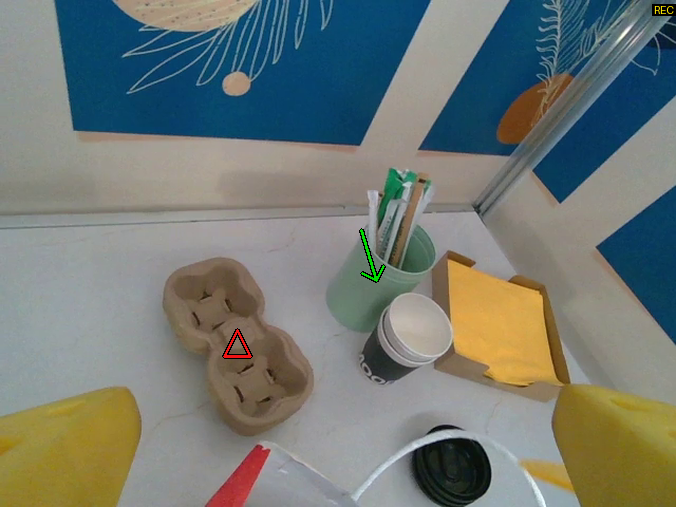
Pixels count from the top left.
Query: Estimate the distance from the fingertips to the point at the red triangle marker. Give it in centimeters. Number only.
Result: 39.7
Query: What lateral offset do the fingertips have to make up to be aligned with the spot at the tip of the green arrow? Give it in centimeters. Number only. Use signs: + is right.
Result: +4.4
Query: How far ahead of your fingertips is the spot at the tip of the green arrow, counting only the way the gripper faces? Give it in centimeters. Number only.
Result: 40.1
